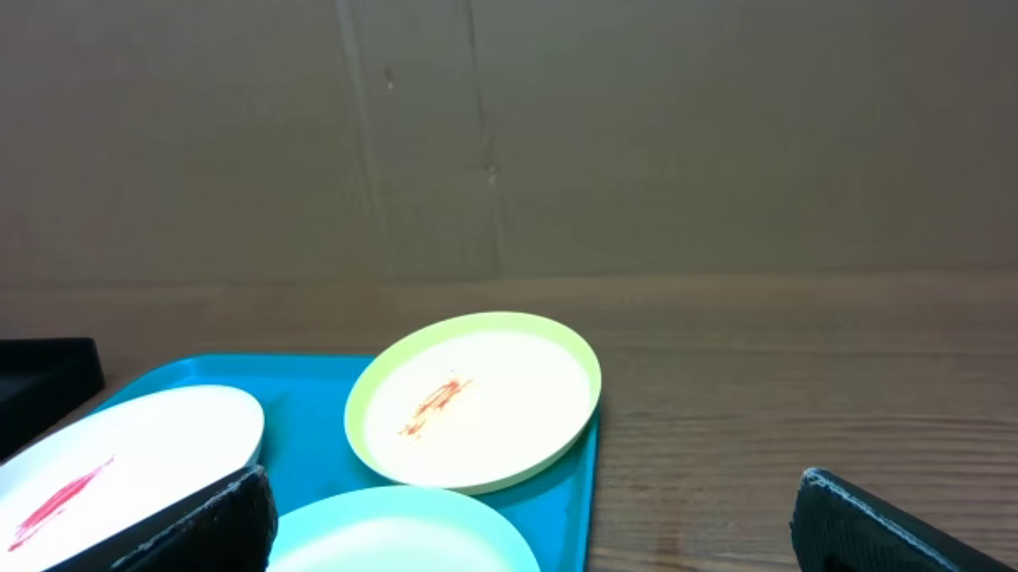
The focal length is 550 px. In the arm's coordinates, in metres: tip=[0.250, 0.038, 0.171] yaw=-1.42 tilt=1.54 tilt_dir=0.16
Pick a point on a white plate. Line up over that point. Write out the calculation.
White plate: pixel (143, 452)
Where the gripper would land: below the picture
Gap right in the picture ≈ -0.312 m
Gap up in the picture ≈ 0.237 m
Picture right, in the arm's axes = (cos(yaw), sin(yaw)) = (cos(-1.42), sin(-1.42)) = (0.150, -0.989)
Picture up, in the arm's axes = (-sin(yaw), cos(yaw)) = (0.989, 0.150)
Move = gap right × picture right + gap up × picture up = -0.312 × (0.150, -0.989) + 0.237 × (0.989, 0.150) = (0.188, 0.344) m
New position = tip + move = (0.250, 0.038) + (0.188, 0.344) = (0.438, 0.382) m
Distance to move = √(0.188² + 0.344²) = 0.392 m
Lined up before the move (within 0.02 m)? 0.392 ≥ 0.02, so no
